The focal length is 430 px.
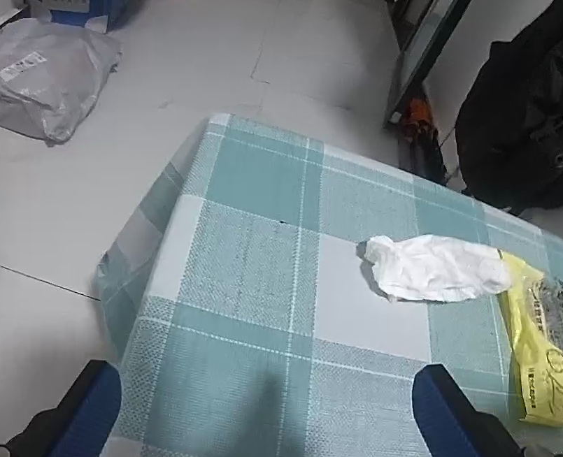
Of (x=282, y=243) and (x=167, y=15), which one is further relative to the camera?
(x=167, y=15)

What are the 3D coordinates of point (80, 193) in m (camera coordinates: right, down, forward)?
(-0.360, -0.068, 0.712)

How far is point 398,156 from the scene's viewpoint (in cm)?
109.5

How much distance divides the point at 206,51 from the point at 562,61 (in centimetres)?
96.4

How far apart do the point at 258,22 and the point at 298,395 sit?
1444 millimetres

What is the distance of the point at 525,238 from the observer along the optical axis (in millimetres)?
322

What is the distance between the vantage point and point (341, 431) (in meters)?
0.182

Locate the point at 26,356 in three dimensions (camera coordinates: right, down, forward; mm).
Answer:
(-359, 176, 509)

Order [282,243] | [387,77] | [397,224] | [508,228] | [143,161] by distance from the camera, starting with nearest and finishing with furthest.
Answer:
1. [282,243]
2. [397,224]
3. [508,228]
4. [143,161]
5. [387,77]

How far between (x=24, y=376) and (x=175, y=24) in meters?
1.107

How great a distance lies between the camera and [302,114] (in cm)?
108.0

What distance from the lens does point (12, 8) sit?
2.901 feet

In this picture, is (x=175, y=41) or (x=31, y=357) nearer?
(x=31, y=357)

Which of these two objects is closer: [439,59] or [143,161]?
[143,161]

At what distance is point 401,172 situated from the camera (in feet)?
1.030

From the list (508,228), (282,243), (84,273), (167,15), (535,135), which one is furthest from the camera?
(167,15)

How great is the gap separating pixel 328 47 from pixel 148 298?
141.0 cm

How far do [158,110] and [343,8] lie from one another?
124.2 centimetres

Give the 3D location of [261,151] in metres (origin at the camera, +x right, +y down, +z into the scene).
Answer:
(-0.013, -0.051, 0.281)

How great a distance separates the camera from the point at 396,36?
1720mm

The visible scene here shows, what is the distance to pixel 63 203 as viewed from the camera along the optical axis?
0.686 meters

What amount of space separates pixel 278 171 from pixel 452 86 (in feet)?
3.145

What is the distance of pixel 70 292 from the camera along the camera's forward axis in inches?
23.42
